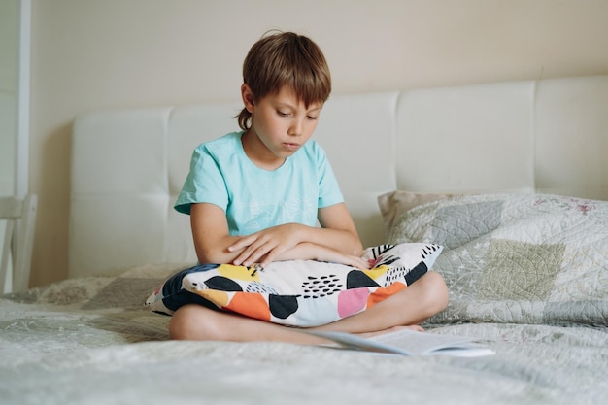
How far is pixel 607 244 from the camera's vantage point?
143 centimetres

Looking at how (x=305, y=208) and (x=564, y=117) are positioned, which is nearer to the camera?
(x=305, y=208)

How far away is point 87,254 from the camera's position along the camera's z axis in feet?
8.05

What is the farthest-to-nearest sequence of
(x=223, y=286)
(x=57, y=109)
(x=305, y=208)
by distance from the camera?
(x=57, y=109) → (x=305, y=208) → (x=223, y=286)

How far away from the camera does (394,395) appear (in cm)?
72

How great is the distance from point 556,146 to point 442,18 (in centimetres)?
54

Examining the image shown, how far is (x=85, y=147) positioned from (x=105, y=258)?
0.39m

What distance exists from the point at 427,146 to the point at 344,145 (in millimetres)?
255

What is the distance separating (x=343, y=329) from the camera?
1.27 m

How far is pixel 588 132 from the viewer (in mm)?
1852

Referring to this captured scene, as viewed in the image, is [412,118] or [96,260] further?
[96,260]

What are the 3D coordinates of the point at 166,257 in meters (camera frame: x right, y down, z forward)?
(-0.45, 0.18, 2.32)

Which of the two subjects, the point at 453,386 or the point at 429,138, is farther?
the point at 429,138

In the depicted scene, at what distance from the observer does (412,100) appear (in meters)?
2.05

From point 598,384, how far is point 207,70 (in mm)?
1844

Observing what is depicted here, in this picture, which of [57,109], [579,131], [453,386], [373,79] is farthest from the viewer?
[57,109]

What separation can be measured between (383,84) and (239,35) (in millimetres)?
546

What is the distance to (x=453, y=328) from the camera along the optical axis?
4.34 ft

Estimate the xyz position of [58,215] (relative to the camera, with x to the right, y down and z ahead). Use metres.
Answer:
(-0.93, 0.05, 2.68)

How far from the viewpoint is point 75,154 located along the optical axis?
247 cm

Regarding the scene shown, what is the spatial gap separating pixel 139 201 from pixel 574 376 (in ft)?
5.70

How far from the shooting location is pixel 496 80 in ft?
6.81

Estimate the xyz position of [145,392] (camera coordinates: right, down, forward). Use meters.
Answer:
(-0.16, 0.19, 0.70)
